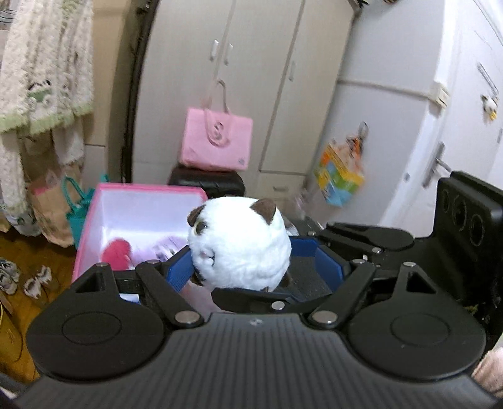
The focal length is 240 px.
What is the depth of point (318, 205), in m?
1.368
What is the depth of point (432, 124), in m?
0.727
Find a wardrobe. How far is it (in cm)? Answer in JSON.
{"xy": [276, 54], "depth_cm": 103.0}
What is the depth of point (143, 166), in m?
1.083
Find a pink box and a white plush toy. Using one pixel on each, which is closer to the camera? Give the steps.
Pink box: at (138, 213), depth ≈ 41.0 cm
White plush toy: at (240, 244), depth ≈ 12.7 cm
Comparison: 12.7 < 41.0
Answer: white plush toy
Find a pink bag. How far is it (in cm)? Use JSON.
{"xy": [217, 139], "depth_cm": 104.0}
